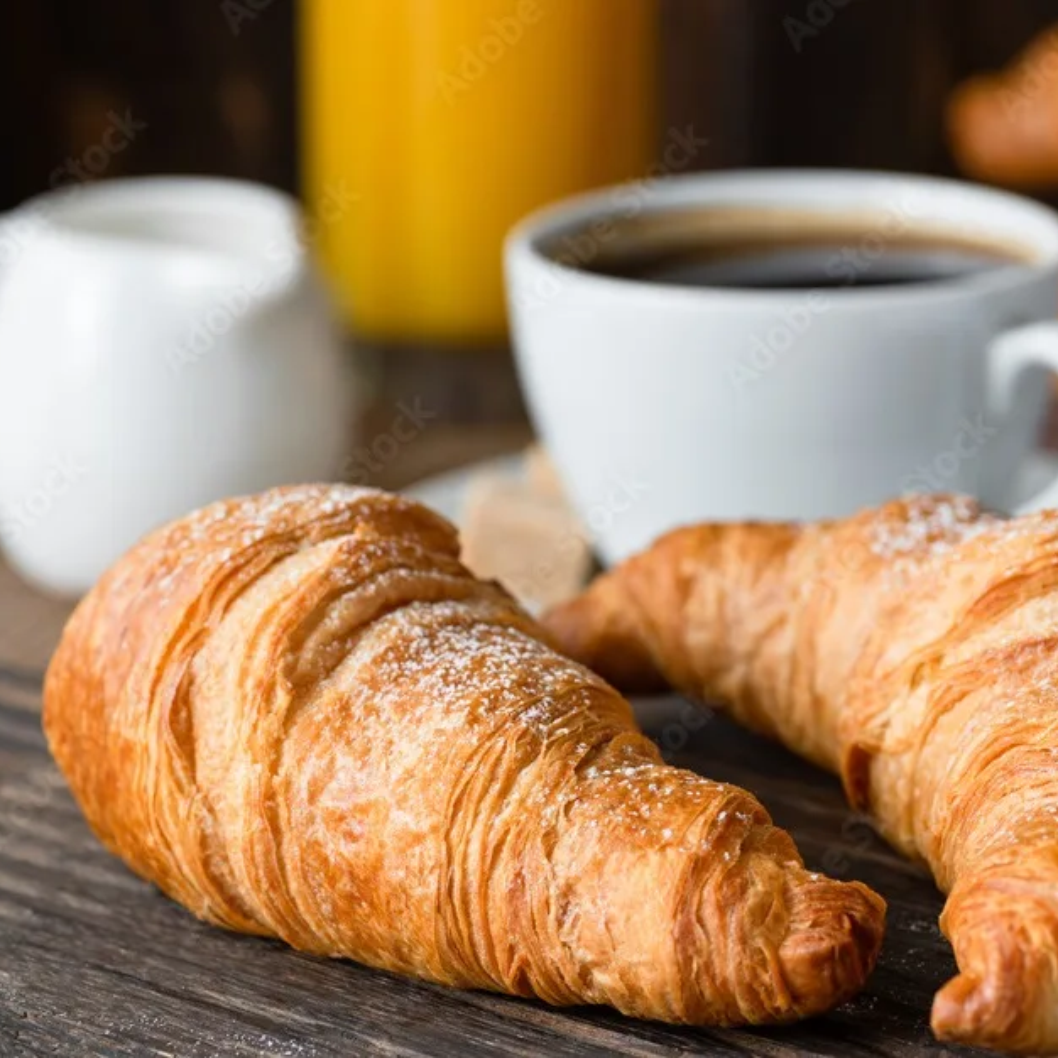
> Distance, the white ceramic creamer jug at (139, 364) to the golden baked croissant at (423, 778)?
176 millimetres
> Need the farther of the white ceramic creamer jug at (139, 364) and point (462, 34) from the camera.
Point (462, 34)
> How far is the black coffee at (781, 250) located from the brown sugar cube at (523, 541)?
75 millimetres
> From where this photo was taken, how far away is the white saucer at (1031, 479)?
554 millimetres
